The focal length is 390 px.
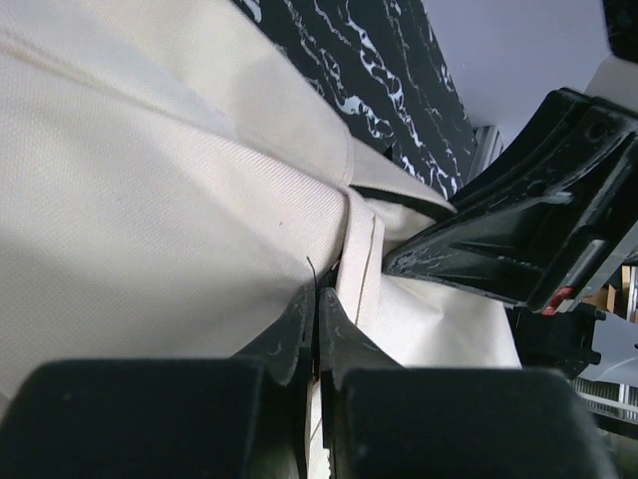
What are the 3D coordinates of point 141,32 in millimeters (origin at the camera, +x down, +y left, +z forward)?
(-70, 59, 127)

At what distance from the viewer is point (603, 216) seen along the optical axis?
17.2cm

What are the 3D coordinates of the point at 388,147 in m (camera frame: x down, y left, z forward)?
(-0.091, -0.064, 0.369)

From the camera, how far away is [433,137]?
1.443ft

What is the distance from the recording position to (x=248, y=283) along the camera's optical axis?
0.463 ft

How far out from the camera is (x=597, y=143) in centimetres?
15.9

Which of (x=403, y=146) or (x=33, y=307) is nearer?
(x=33, y=307)

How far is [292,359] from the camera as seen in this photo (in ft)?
0.252

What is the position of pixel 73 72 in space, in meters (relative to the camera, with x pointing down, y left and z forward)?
(-0.047, 0.069, 0.107)

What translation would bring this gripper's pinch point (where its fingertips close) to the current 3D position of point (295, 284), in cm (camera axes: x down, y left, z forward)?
(-0.3, 0.8, 0.5)

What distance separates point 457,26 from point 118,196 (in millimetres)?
477

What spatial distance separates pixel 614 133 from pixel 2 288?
0.700ft

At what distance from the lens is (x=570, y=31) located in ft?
1.420

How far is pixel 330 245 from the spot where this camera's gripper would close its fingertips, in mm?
22

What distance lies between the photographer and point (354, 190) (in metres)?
0.173

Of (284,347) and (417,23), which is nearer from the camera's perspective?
(284,347)

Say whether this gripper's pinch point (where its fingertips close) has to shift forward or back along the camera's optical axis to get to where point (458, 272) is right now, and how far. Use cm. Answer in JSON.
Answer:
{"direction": "forward", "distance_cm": 5.7}

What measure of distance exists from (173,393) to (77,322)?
9.4 cm

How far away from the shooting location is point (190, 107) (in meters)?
0.127

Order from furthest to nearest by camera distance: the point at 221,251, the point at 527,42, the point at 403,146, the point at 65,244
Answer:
the point at 527,42 > the point at 403,146 > the point at 221,251 > the point at 65,244

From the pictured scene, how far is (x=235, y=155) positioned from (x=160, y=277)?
0.047 meters

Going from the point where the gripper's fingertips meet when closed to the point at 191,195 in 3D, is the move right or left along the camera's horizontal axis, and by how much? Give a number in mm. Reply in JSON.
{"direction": "left", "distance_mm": 40}

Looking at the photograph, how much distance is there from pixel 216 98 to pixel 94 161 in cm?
5.3

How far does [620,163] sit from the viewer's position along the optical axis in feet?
0.525

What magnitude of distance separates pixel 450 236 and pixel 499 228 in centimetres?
2.4

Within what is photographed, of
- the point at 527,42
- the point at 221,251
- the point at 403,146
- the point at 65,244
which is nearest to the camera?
the point at 65,244
